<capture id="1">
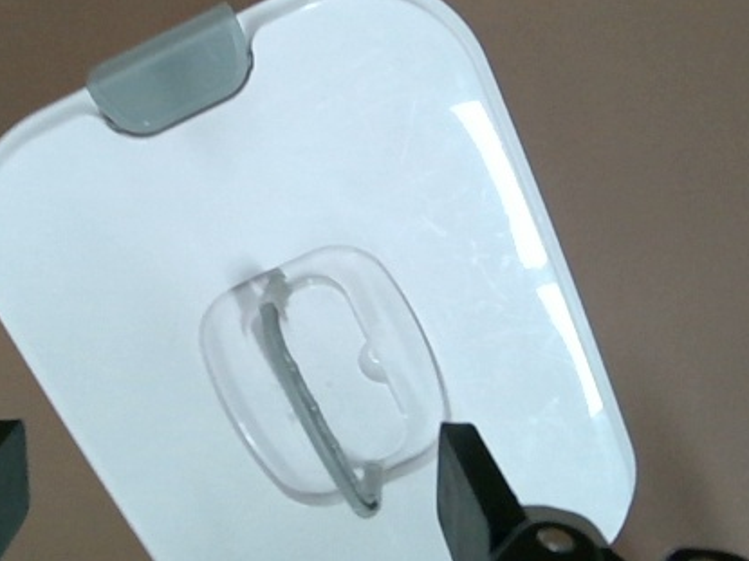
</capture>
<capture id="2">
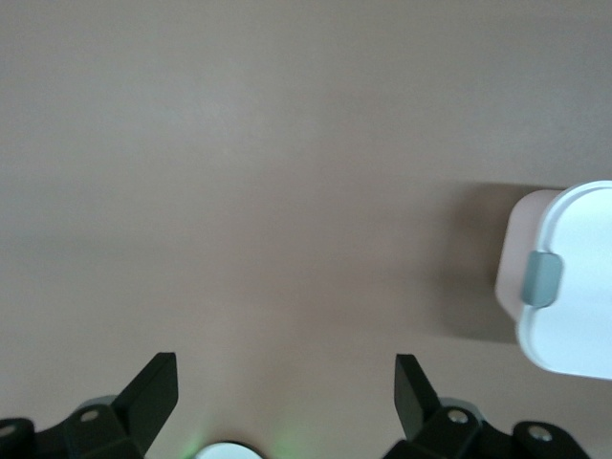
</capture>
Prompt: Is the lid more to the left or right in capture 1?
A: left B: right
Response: A

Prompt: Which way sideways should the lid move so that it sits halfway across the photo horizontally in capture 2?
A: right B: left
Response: B

